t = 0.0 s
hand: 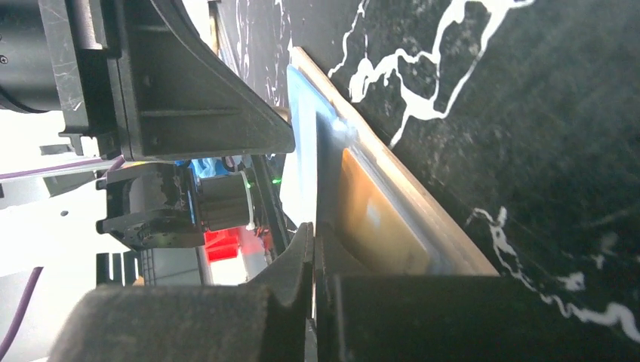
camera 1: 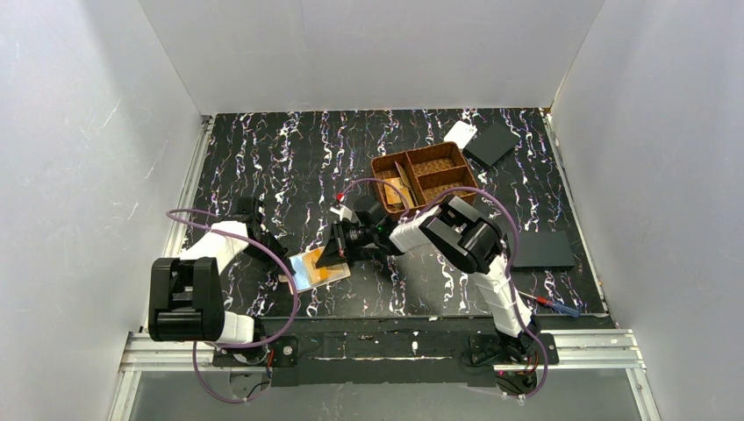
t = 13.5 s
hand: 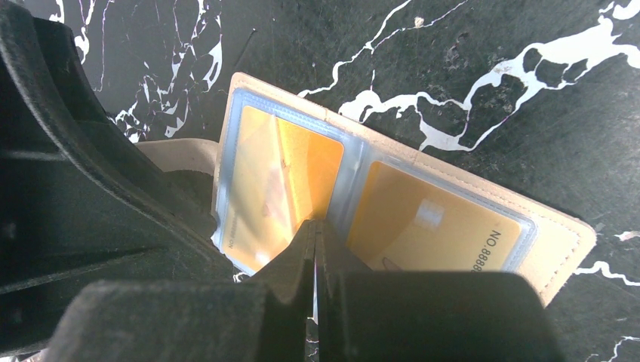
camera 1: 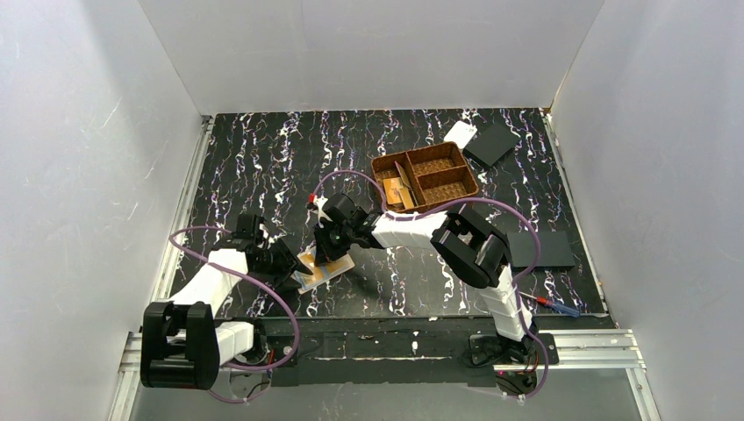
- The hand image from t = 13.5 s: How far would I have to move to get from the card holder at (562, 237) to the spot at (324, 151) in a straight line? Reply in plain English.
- Measured point to point, the card holder at (562, 237) and the spot at (324, 151) are 0.089 metres apart.
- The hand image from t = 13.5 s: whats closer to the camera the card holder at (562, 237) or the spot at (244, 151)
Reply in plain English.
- Between the card holder at (562, 237) and the spot at (244, 151), the one more in the foreground is the card holder at (562, 237).
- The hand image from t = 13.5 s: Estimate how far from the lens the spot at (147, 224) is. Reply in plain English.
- The range from the camera to the spot at (147, 224) is 0.120 metres.
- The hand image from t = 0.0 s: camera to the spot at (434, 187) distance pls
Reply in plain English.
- The spot at (434, 187) has a depth from the camera of 0.092 metres.
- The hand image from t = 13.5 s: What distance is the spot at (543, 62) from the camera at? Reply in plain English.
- The distance from the camera to the spot at (543, 62) comes out to 0.097 metres.
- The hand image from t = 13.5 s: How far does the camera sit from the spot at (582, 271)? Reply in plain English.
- Looking through the camera, the spot at (582, 271) is about 0.103 metres away.
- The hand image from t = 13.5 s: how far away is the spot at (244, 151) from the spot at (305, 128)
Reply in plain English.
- The Euclidean distance from the spot at (305, 128) to the spot at (244, 151) measures 0.038 metres.
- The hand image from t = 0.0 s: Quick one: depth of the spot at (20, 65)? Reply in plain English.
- The distance from the camera to the spot at (20, 65) is 0.141 metres.
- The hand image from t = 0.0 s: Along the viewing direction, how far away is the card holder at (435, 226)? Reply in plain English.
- From the lens, the card holder at (435, 226) is about 0.094 metres away.
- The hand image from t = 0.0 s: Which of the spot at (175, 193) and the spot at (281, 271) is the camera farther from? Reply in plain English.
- Out of the spot at (175, 193) and the spot at (281, 271), the one further from the camera is the spot at (175, 193).
